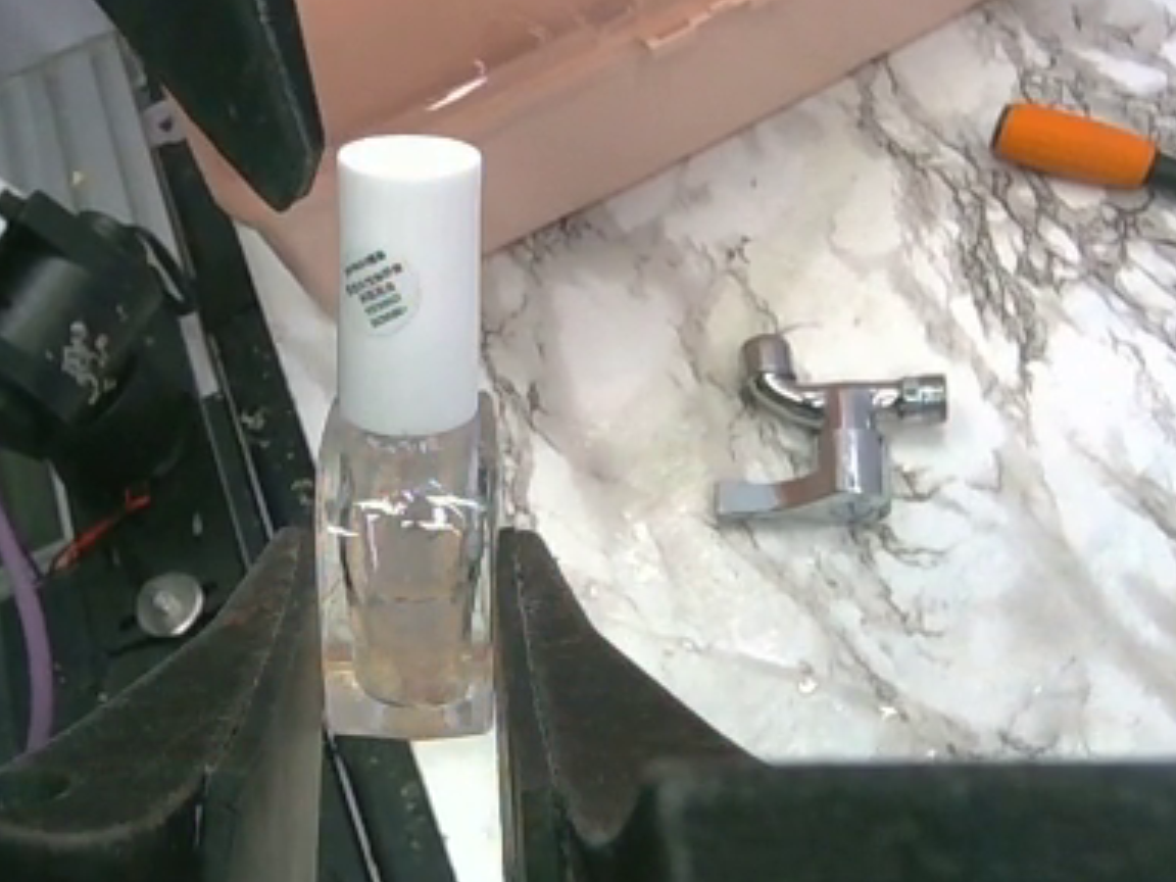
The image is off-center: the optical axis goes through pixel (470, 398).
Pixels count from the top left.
Query: In the camera's frame, with x forward, y right, z down, what is the (x, y, z) position of the polish bottle in mm?
Result: (131, -7, 12)
